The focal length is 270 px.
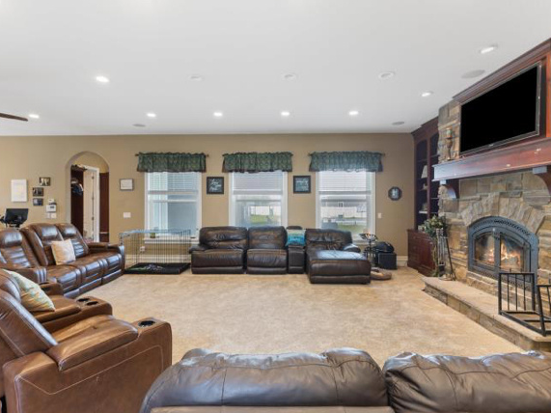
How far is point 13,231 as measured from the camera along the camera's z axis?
3.64 metres

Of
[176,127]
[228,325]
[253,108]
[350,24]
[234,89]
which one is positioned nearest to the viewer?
[350,24]

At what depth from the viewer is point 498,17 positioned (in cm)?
229

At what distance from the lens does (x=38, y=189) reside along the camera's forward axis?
5854 millimetres

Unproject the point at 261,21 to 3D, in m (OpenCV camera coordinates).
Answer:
(-0.12, -1.51, 2.25)

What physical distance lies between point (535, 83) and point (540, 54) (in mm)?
255

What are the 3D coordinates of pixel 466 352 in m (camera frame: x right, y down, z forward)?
(1.61, 1.24, 2.36)

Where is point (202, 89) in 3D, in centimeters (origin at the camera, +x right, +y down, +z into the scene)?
(-97, -153, 357)

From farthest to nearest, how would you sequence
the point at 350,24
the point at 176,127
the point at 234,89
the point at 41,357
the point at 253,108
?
the point at 176,127 > the point at 253,108 > the point at 234,89 > the point at 350,24 > the point at 41,357

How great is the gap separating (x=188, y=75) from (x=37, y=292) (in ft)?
8.54

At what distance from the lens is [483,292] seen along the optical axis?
3.40 meters

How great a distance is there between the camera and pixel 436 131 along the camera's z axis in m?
4.93

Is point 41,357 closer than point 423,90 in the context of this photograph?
Yes

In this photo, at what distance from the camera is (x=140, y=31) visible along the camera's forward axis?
2332mm

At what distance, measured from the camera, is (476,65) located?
3.05 meters

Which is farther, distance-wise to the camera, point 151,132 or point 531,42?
point 151,132

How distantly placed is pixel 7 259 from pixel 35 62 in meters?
2.45

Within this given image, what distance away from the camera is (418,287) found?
4.27 m

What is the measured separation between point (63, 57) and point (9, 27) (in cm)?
49

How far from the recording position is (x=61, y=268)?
3510mm

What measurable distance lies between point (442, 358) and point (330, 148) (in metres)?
5.36

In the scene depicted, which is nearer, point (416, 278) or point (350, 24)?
point (350, 24)

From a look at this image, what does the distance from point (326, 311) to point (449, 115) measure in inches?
134
